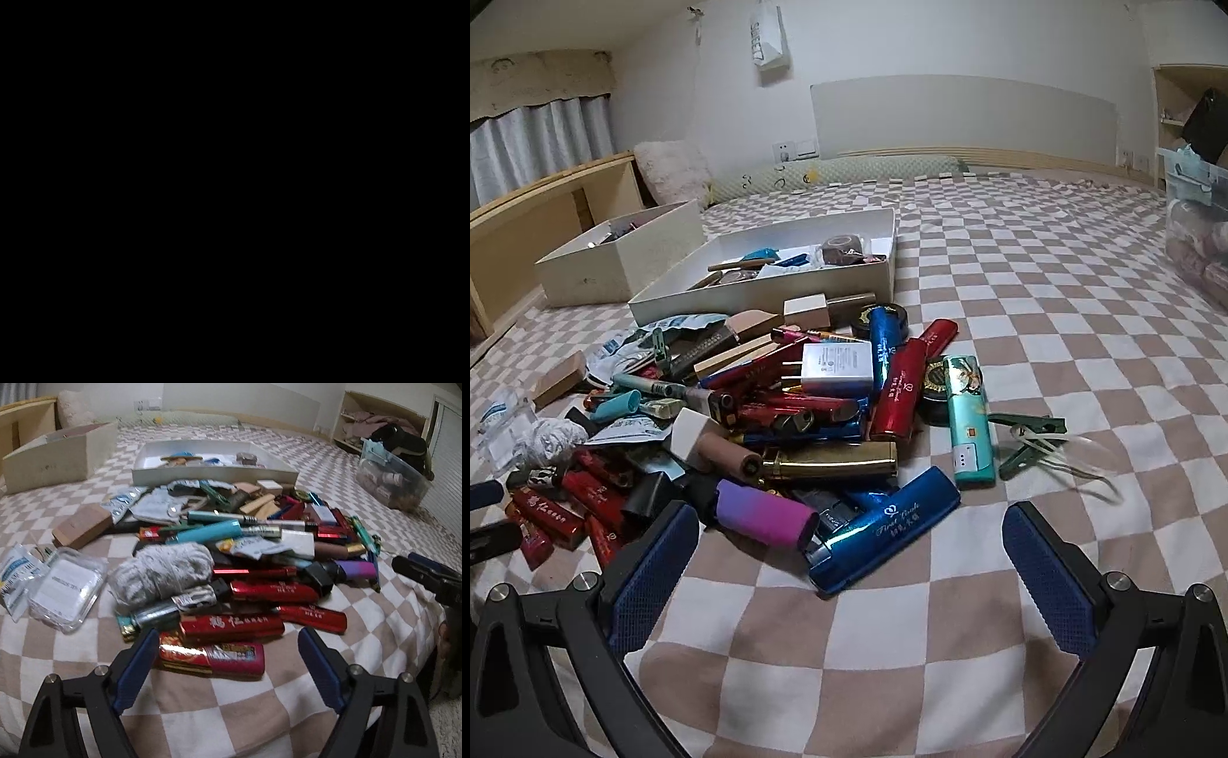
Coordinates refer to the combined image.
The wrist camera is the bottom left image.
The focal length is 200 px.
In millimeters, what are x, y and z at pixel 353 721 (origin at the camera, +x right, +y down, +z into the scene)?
(41, 49, 41)

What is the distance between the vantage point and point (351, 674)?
6.4 centimetres

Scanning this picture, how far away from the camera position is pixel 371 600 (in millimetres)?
192

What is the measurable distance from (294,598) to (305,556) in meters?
0.067

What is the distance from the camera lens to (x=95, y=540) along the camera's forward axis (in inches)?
7.77

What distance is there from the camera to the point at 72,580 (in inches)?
5.53

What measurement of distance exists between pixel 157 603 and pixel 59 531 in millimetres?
177

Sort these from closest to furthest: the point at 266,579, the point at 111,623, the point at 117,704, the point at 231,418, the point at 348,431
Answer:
1. the point at 117,704
2. the point at 111,623
3. the point at 266,579
4. the point at 231,418
5. the point at 348,431

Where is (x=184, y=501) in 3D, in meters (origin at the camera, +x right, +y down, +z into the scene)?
(-0.060, -0.090, 0.243)

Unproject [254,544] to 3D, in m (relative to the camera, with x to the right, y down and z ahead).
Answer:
(0.022, -0.024, 0.185)

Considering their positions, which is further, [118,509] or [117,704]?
[118,509]

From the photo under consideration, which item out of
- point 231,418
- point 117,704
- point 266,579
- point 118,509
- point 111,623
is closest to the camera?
point 117,704

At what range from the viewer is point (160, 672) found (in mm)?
114

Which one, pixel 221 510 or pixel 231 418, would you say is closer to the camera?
pixel 221 510

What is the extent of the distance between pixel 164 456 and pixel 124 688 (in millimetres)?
568

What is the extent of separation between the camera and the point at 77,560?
0.154 meters

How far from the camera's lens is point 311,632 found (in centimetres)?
10.1

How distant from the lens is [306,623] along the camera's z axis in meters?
0.159

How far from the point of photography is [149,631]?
0.330ft

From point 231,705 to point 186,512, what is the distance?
200 millimetres

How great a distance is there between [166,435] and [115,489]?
2.032 feet

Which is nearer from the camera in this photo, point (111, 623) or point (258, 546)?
point (111, 623)

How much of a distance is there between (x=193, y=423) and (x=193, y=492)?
1002 millimetres
